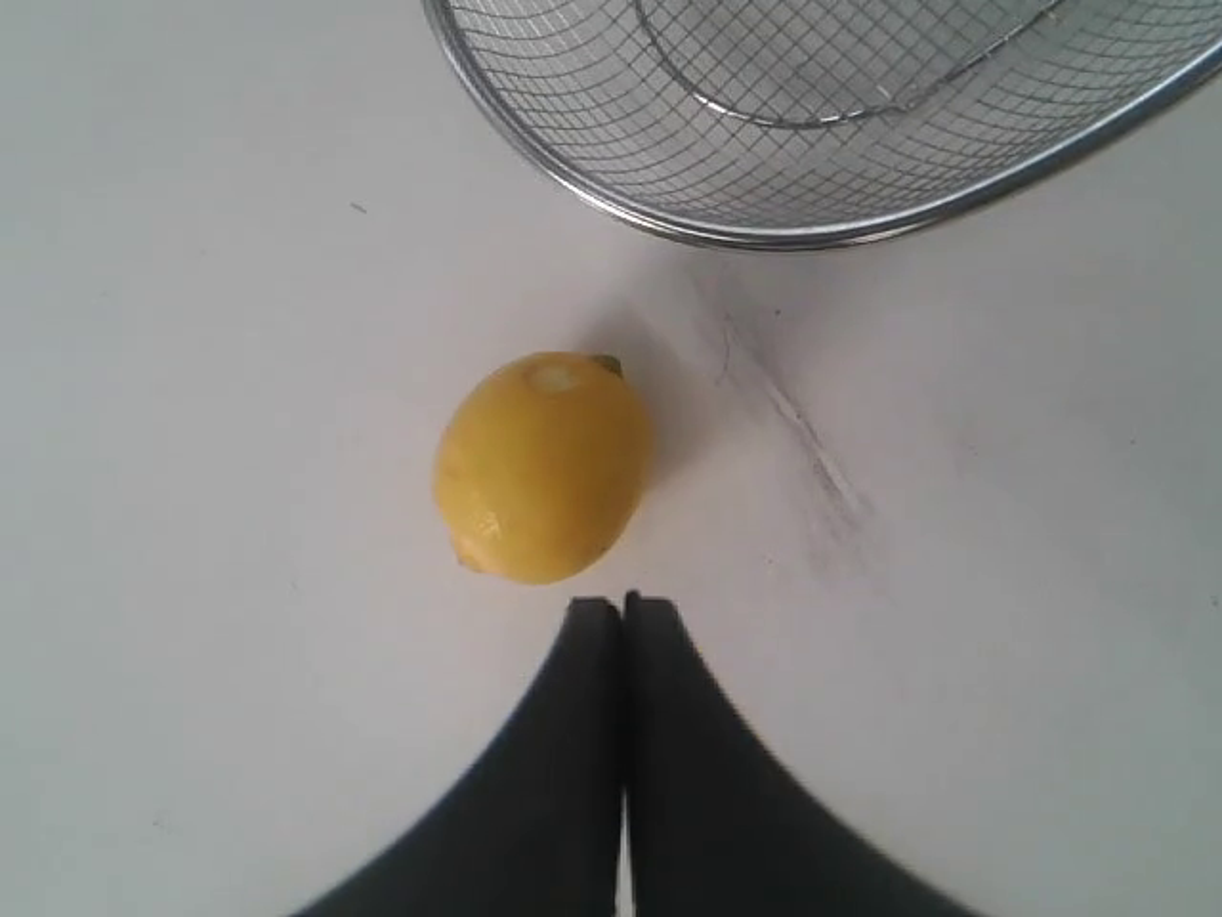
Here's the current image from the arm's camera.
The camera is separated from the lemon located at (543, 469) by 9 in.
